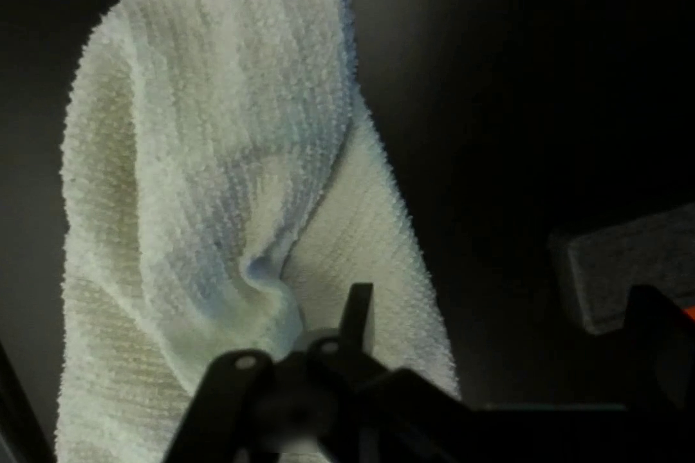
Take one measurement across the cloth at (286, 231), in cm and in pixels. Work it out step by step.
Actual size ≈ 13.9 cm
Endpoints: (68, 231), (413, 231)
Size in the image = 413 − 68 = 345 px
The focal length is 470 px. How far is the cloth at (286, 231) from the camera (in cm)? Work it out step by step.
Distance from the camera = focal length × actual size / size in the image = 470 × 13.9 / 345 = 18.9 cm
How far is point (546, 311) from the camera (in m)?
0.242
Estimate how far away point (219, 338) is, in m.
0.189
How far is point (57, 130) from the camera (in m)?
0.203
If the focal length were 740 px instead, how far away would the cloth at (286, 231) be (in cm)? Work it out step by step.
Distance from the camera = focal length × actual size / size in the image = 740 × 13.9 / 345 = 29.8 cm
